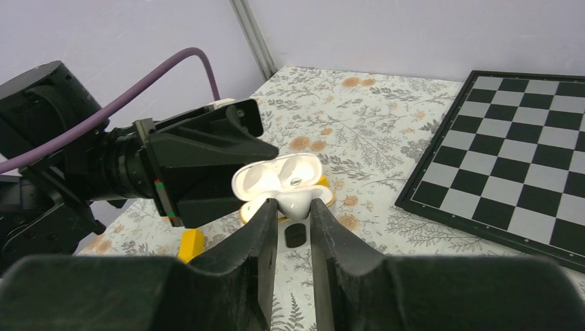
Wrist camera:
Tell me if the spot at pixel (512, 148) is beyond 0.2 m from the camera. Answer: Yes.
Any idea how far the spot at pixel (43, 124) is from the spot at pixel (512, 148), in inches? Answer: ~19.5 in.
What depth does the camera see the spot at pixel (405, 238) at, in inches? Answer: ~14.6 in.
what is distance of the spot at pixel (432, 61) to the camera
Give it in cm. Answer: ~55.4 cm.
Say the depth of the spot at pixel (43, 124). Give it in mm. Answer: ~207 mm.
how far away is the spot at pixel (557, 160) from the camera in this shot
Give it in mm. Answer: ~357 mm.
